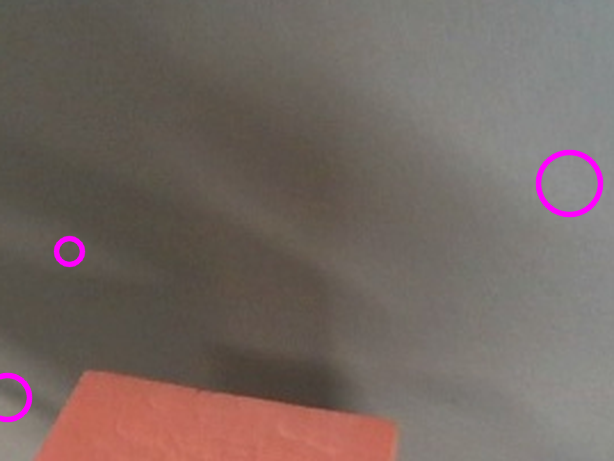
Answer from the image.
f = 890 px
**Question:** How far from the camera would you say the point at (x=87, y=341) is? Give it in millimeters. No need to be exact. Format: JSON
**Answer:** {"answer_mm": 215}

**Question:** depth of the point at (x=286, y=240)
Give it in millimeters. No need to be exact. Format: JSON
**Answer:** {"answer_mm": 191}

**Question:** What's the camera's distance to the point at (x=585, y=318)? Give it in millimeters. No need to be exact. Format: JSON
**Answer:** {"answer_mm": 190}

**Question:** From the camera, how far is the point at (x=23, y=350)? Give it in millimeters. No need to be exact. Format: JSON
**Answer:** {"answer_mm": 221}

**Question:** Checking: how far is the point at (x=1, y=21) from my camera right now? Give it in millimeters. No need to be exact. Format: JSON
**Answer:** {"answer_mm": 176}

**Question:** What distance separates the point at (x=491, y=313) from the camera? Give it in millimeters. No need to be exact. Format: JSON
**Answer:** {"answer_mm": 193}

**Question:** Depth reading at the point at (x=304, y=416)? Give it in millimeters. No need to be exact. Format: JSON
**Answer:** {"answer_mm": 169}

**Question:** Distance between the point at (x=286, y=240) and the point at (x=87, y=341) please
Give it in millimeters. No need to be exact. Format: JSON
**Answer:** {"answer_mm": 61}

